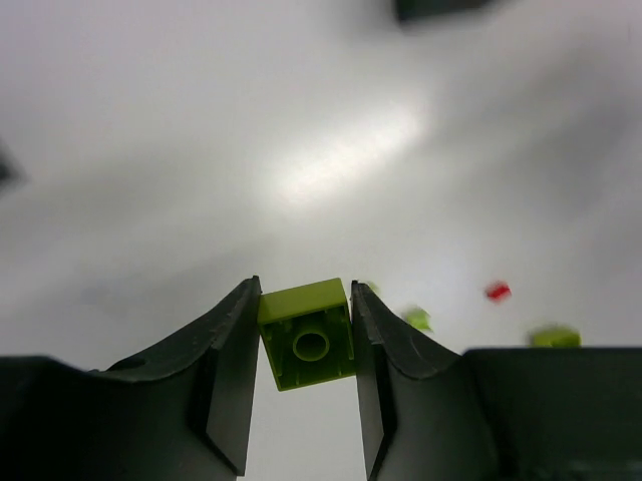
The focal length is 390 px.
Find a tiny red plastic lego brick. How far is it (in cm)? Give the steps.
Pixel: (498, 291)
Opposite edges: (487, 297), (509, 286)
Size in the image = √((509 − 487)² + (297 − 286)²) = 25 px
Physical size ≈ 2.1 cm
Distance from the camera = focal length × physical size / size in the image = 390 × 2.1 / 25 = 32.8 cm
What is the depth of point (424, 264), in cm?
31.3
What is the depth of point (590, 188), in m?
0.338
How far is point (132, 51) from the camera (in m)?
0.245
